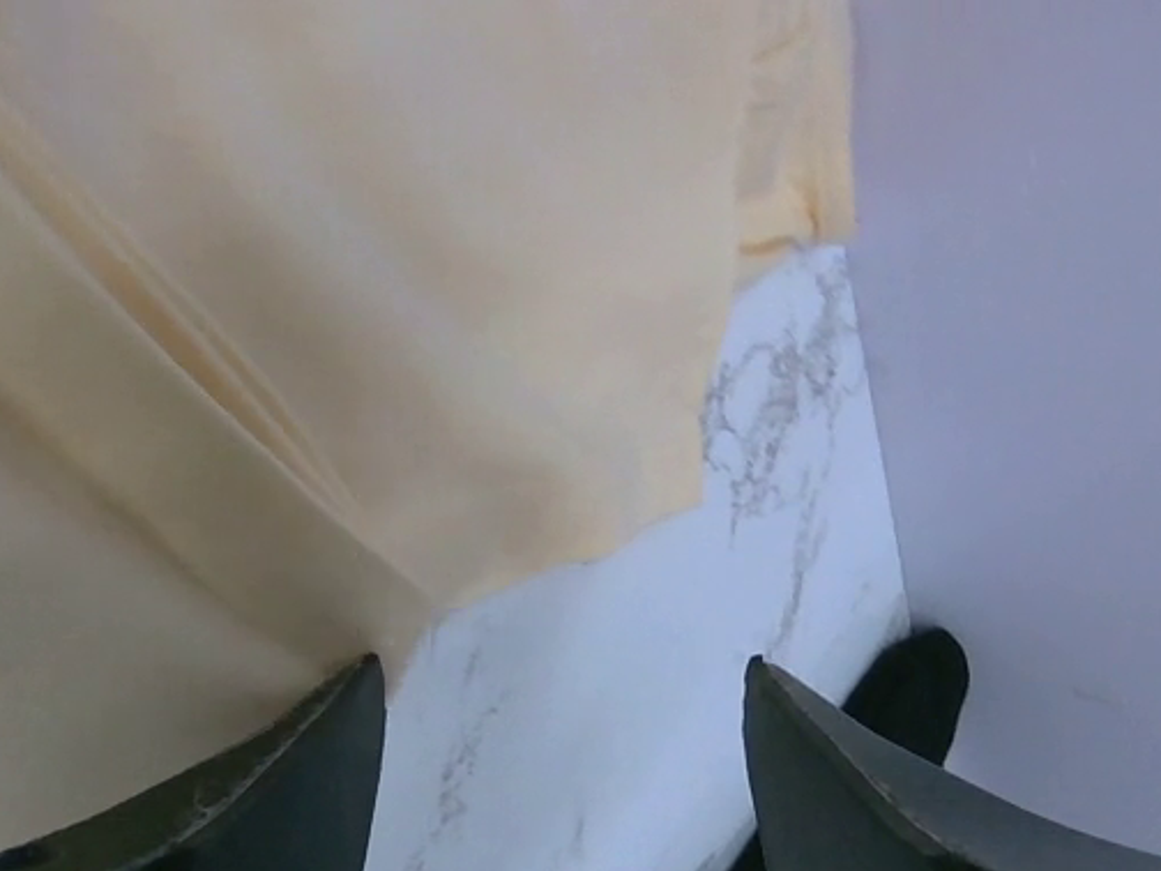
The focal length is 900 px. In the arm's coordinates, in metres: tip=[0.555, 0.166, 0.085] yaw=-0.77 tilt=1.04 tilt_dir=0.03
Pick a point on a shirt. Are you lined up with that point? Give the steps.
Shirt: pixel (302, 277)
Spot straight below the gripper: (341, 618)
Error right in the image: about -0.002 m
Error up in the image: about 0.068 m
Image right, in the arm's axes = (cos(yaw), sin(yaw)) = (cos(-0.77), sin(-0.77)) = (0.718, -0.696)
Image up, in the arm's axes = (-sin(yaw), cos(yaw)) = (0.696, 0.718)
Move = error right * image right + error up * image up = -0.002 * (0.718, -0.696) + 0.068 * (0.696, 0.718) = (0.046, 0.050) m
Goal = tip + move = (0.555, 0.166) + (0.046, 0.050) = (0.601, 0.216) m
Length of the move = sqrt(0.046^2 + 0.050^2) = 0.068 m
Lined up (within 0.02 m)? 0.068 >= 0.02, so no
